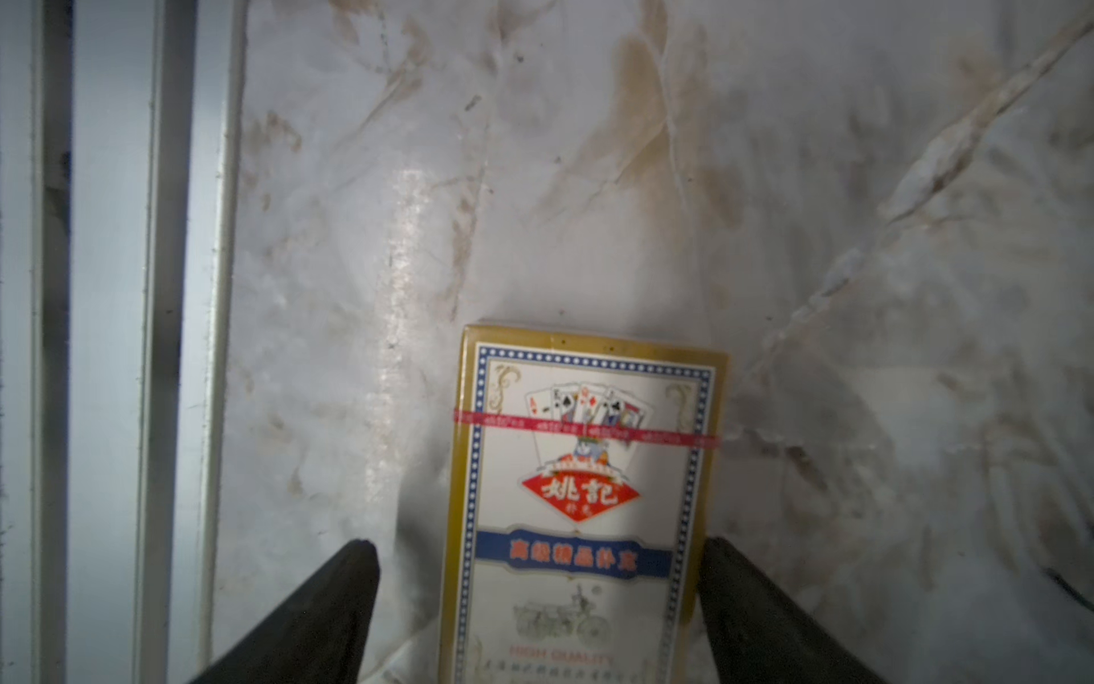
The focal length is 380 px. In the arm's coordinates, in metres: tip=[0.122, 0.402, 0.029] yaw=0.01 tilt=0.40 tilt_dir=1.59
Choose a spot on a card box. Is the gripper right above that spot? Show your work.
Card box: pixel (583, 473)
Going straight down, the gripper lands at: (541, 557)
Gap right in the picture ≈ 0.009 m
Gap up in the picture ≈ 0.023 m
Picture right, in the arm's axes = (cos(yaw), sin(yaw)) = (cos(0.01), sin(0.01)) = (1.000, 0.010)
Picture up, in the arm's axes = (-sin(yaw), cos(yaw)) = (-0.010, 1.000)
Move = gap right * picture right + gap up * picture up = 0.009 * (1.000, 0.010) + 0.023 * (-0.010, 1.000) = (0.009, 0.023) m
Target = tip + move = (0.122, 0.402) + (0.009, 0.023) = (0.131, 0.425) m
Distance to move = sqrt(0.009^2 + 0.023^2) = 0.025 m
Lined up (within 0.02 m)? 0.025 >= 0.02, so no
